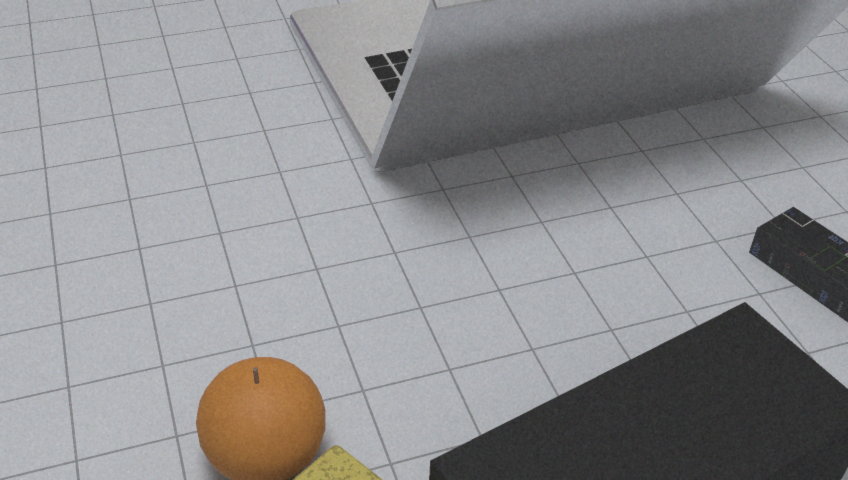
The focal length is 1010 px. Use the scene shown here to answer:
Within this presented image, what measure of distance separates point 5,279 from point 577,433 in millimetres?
384

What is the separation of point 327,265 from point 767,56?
378mm

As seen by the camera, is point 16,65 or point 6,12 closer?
point 16,65

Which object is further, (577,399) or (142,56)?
(142,56)

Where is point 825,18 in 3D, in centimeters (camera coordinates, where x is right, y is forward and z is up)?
(29.3, 73.7, 16.1)

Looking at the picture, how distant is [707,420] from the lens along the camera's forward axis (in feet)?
1.669

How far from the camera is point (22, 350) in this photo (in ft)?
1.993

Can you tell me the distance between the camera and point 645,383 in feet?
1.724

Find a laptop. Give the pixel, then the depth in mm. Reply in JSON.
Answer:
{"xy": [537, 64], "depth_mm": 654}

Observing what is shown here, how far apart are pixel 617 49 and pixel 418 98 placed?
139 millimetres

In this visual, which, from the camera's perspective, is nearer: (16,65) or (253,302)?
(253,302)

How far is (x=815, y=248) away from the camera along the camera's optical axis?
66.1 centimetres

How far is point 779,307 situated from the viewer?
654mm

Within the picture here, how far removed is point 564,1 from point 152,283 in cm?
31.3

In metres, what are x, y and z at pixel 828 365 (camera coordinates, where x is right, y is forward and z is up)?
(0.247, 0.618, -0.077)

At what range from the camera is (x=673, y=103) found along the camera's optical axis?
31.85 inches

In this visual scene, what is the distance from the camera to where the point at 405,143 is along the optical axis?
2.333 feet

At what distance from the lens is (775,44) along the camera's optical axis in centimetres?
75.5
